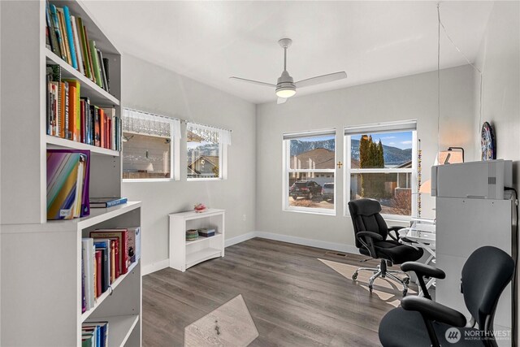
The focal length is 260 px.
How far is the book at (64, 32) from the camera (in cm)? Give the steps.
Endpoints: (60, 7), (68, 63)
True size ≈ 24.3 cm
Size in the image = √((68 - 60)² + (63 - 7)²) = 57 px
Distance from the camera = focal length · true size / size in the image = 260 · 24.3 / 57 = 110.8 cm
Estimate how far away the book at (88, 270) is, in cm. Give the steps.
Endpoints: (88, 238), (88, 310)
True size ≈ 28.4 cm
Size in the image = 310 - 238 = 72 px
Distance from the camera = focal length · true size / size in the image = 260 · 28.4 / 72 = 102.6 cm
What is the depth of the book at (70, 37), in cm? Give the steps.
Endpoints: (65, 6), (75, 68)
True size ≈ 27.6 cm
Size in the image = √((75 - 65)² + (68 - 6)²) = 63 px
Distance from the camera = focal length · true size / size in the image = 260 · 27.6 / 63 = 113.9 cm
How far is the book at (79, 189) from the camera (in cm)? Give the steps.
Endpoints: (83, 154), (76, 218)
True size ≈ 26.0 cm
Size in the image = √((83 - 76)² + (218 - 154)²) = 64 px
Distance from the camera = focal length · true size / size in the image = 260 · 26.0 / 64 = 105.6 cm
